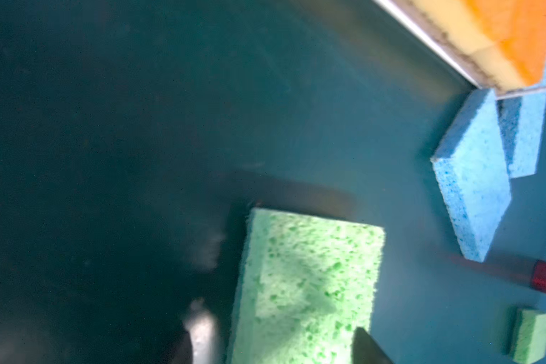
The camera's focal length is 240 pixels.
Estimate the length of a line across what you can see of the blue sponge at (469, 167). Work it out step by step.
True size ≈ 12.6 cm
Opposite edges: (460, 110), (485, 257)
Size in the image = √((485 - 460)² + (257 - 110)²) = 149 px
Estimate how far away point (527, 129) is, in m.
0.23
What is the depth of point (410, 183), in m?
0.17
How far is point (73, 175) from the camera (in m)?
0.07
